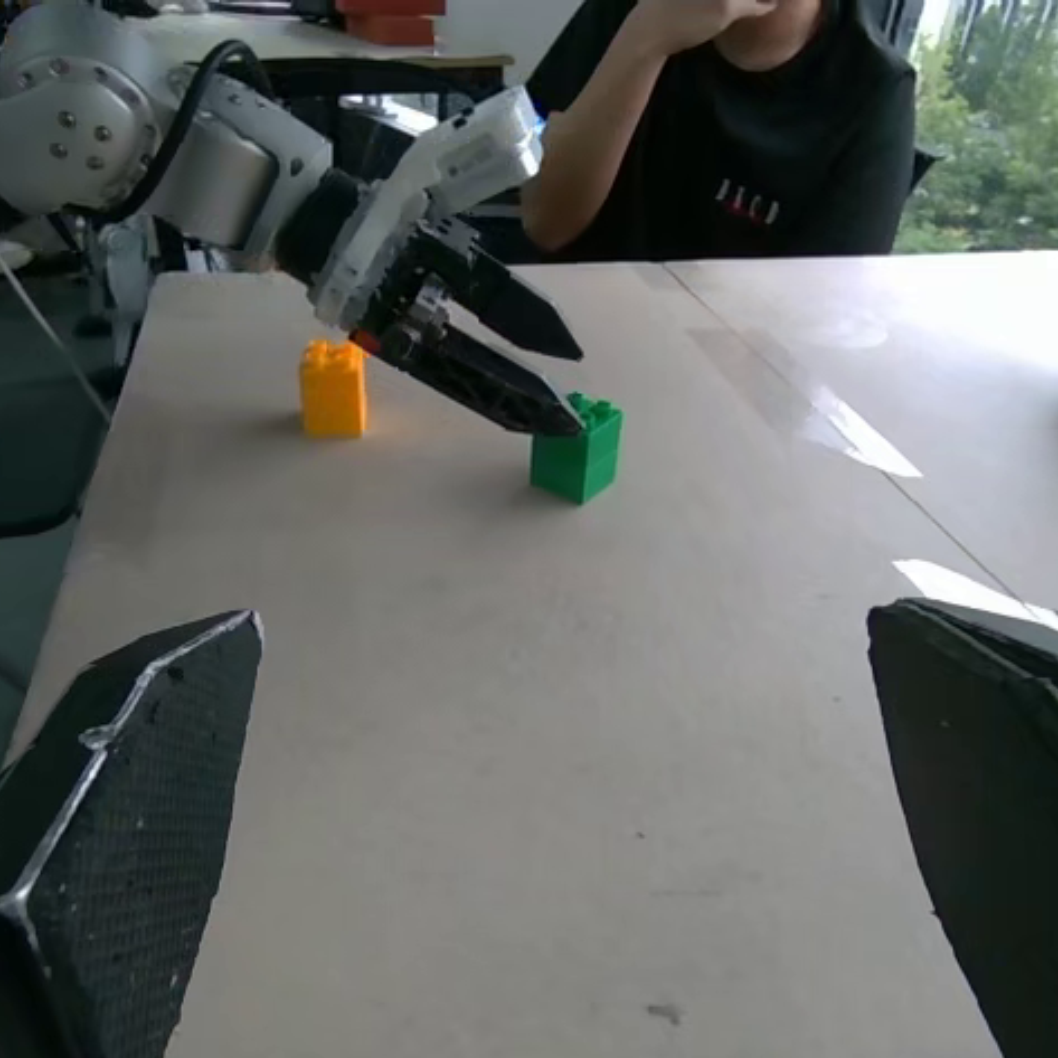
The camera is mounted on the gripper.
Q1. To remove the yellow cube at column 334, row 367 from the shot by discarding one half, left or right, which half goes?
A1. left

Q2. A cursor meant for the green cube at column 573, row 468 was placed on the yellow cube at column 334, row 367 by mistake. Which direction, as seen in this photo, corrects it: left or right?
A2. right

